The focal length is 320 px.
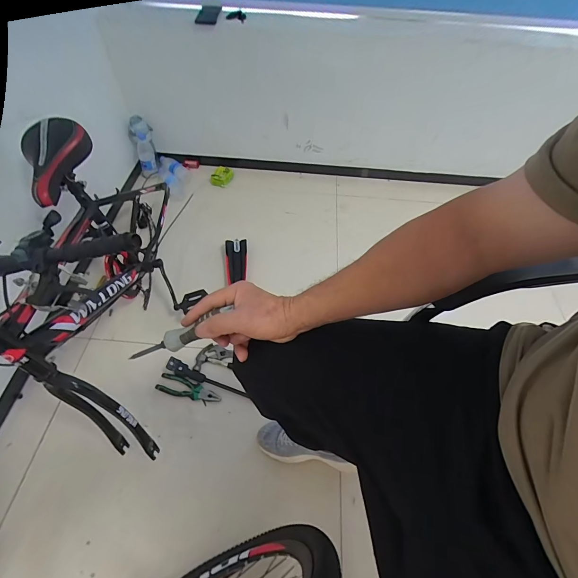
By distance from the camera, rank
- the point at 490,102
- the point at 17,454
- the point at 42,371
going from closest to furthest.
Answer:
the point at 42,371 → the point at 17,454 → the point at 490,102

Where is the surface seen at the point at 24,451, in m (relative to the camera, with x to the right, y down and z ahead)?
(-0.674, 0.413, 0.819)

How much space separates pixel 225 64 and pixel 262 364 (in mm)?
1070

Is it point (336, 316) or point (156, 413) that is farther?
point (156, 413)

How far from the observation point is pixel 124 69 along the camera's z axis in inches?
50.58

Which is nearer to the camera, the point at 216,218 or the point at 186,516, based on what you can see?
the point at 186,516

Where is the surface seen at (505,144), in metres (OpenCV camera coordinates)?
(0.819, -0.544, 1.212)

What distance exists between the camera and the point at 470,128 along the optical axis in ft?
3.57

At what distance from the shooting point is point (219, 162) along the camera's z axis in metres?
1.41

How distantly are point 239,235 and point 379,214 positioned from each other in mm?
608

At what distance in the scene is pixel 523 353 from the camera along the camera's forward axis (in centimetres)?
36.1

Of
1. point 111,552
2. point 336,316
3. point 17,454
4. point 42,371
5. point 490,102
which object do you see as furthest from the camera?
point 490,102

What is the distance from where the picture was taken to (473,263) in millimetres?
314

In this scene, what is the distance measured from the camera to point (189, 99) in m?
1.34

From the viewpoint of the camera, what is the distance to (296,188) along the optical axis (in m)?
1.45

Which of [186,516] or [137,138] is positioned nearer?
[186,516]

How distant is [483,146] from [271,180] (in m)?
0.83

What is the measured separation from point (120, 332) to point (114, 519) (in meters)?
0.50

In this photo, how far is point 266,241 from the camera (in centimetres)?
141.1

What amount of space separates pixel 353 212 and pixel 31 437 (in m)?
1.30

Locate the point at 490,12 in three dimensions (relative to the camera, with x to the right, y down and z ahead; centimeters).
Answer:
(40.4, -55.5, 64.3)

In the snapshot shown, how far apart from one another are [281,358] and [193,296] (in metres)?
0.63

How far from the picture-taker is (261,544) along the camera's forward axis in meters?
0.67
